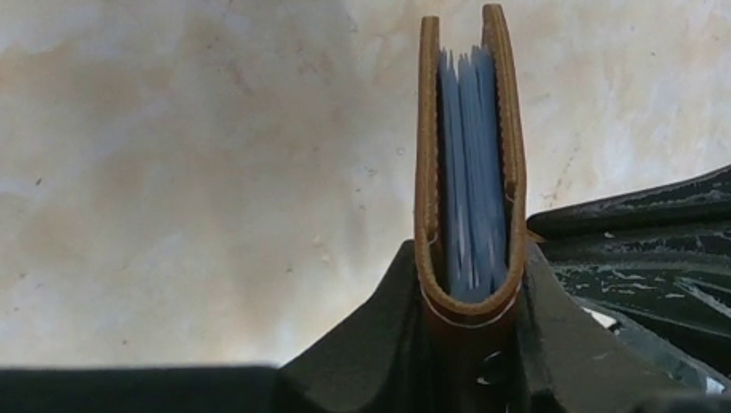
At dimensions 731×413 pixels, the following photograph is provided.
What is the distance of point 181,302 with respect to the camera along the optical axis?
0.198m

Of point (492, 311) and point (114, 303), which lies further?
point (114, 303)

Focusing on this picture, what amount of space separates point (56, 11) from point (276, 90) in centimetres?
5.8

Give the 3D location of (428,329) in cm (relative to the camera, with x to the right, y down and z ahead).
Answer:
(1.0, 1.9, 10.6)

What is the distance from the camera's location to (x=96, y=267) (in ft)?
0.592

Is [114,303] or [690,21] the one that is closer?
[114,303]

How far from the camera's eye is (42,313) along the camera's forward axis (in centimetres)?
17.6

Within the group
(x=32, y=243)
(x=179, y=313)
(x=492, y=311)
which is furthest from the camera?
(x=179, y=313)

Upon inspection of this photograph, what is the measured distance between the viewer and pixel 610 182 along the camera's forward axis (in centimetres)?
32.0

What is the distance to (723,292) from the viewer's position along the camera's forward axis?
0.462ft

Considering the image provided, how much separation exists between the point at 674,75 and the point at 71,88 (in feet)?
0.930

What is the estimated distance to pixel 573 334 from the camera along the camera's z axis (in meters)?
0.089

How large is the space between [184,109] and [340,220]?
0.208 ft

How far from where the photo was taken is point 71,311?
180 mm

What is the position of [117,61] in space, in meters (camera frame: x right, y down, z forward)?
(-0.057, -0.034, 0.170)

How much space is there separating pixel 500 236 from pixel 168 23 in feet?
0.352

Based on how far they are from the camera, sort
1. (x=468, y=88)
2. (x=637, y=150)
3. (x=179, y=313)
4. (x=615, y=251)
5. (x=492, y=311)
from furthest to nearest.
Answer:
(x=637, y=150) > (x=179, y=313) > (x=615, y=251) > (x=468, y=88) > (x=492, y=311)

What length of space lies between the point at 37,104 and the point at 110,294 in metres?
0.050

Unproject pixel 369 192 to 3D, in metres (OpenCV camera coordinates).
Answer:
(0.002, -0.005, 0.228)

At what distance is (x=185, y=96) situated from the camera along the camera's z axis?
182mm

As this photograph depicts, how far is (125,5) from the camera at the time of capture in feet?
0.547

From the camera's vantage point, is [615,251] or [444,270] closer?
[444,270]

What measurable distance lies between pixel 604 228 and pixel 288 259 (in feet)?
0.332
